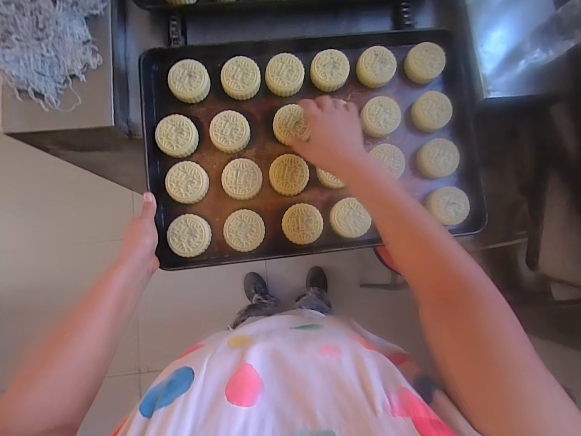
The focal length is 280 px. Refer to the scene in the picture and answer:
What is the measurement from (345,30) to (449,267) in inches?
20.15

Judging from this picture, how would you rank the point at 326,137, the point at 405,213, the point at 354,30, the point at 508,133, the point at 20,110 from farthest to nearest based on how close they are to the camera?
1. the point at 508,133
2. the point at 354,30
3. the point at 20,110
4. the point at 326,137
5. the point at 405,213

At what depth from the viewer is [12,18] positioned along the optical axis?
426mm

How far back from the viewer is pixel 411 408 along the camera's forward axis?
0.201 meters

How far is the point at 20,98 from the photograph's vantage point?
17.84 inches

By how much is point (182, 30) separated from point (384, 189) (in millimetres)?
491

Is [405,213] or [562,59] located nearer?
[405,213]

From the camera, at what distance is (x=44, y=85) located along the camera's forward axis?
446mm

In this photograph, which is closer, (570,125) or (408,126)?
(408,126)

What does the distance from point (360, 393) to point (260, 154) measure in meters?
0.408

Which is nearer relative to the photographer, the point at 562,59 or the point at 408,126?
the point at 408,126

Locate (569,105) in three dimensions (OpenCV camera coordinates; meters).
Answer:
(0.624, -0.251, 0.619)

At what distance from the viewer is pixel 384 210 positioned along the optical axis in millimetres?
363

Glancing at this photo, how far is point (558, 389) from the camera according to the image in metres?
0.206

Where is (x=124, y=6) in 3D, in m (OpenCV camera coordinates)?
(-0.320, -0.406, 0.533)

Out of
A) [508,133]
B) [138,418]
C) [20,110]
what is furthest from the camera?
[508,133]

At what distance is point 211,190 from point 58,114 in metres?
0.269

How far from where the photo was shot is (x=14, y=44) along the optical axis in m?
0.430

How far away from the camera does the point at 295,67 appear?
510 mm

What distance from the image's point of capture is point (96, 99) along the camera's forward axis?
456 mm

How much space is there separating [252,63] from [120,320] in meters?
0.471

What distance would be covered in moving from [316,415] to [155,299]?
1.297 metres

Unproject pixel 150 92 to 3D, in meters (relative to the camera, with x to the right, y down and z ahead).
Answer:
(-0.259, -0.232, 0.512)
